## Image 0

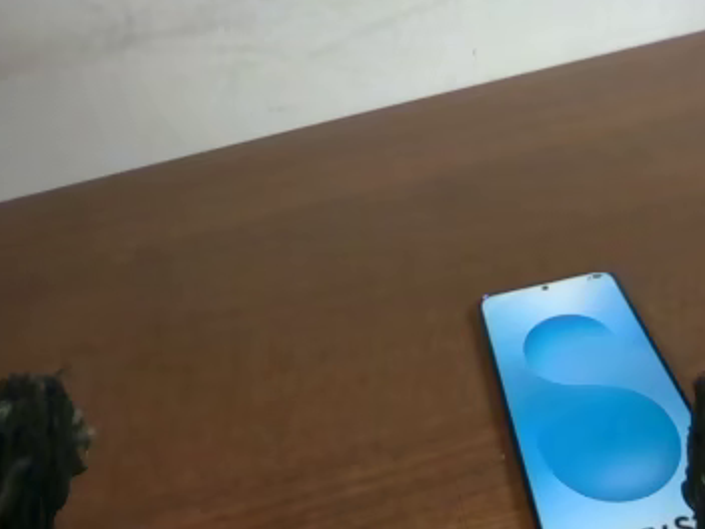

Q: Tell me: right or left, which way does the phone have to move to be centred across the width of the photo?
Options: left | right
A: left
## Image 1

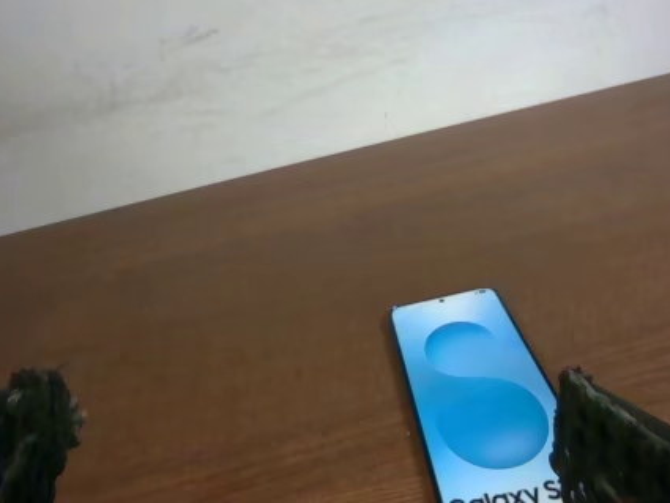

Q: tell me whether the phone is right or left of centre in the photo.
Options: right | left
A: right
